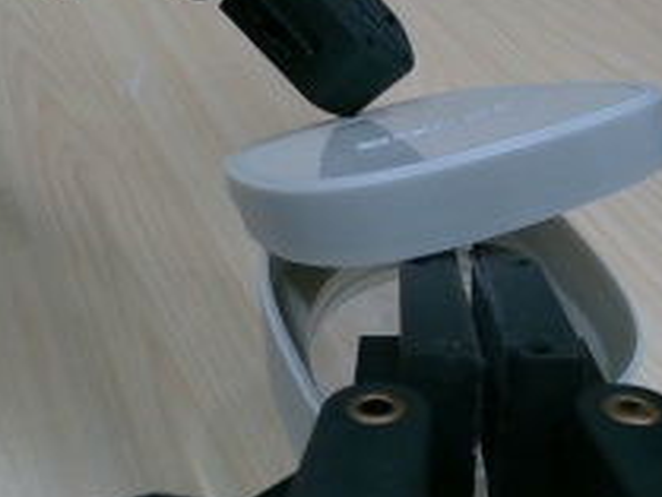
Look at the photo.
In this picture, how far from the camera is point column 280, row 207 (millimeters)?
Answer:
~97 millimeters
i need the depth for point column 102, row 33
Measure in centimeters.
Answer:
~38.2 centimeters
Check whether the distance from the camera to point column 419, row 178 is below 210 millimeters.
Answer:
yes
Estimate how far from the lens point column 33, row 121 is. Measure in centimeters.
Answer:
~33.4 centimeters
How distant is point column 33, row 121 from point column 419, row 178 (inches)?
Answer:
~11.4 inches
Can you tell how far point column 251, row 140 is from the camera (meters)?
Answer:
~0.328 meters
